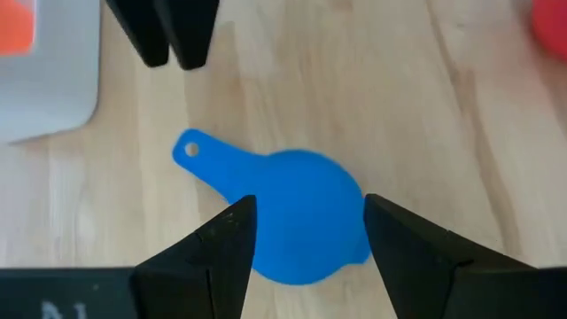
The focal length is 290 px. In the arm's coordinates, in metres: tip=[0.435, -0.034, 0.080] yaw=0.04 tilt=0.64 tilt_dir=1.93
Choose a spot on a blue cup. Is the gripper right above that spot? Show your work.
Blue cup: pixel (292, 213)
Spot straight below the gripper: (322, 217)
Error right in the image ≈ -0.015 m
Error up in the image ≈ 0.003 m
Image right, in the arm's axes = (cos(yaw), sin(yaw)) = (cos(0.04), sin(0.04)) = (0.999, 0.040)
Image up, in the arm's axes = (-sin(yaw), cos(yaw)) = (-0.040, 0.999)
Move = error right × image right + error up × image up = -0.015 × (0.999, 0.040) + 0.003 × (-0.040, 0.999) = (-0.015, 0.002) m
Goal = tip + move = (0.435, -0.034) + (-0.015, 0.002) = (0.420, -0.032) m
Length of the move = √((-0.015)² + 0.002²) = 0.015 m
Lined up (within 0.02 m)? 0.015 < 0.02, so yes
